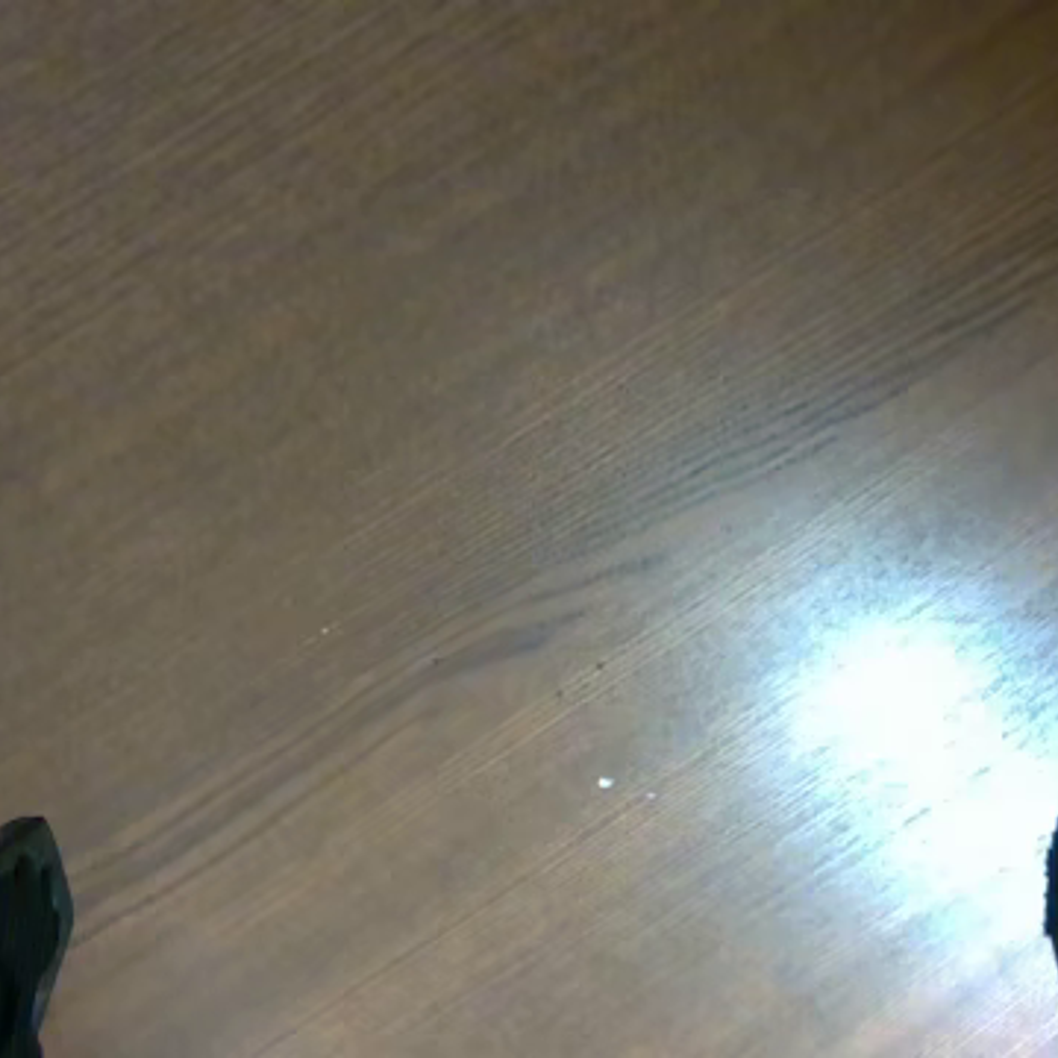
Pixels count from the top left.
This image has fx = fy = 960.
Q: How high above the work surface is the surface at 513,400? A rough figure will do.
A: Its height is 0 centimetres.
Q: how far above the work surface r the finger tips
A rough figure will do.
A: The tips are 23 centimetres up.
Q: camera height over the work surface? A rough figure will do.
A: It's 32 centimetres up.
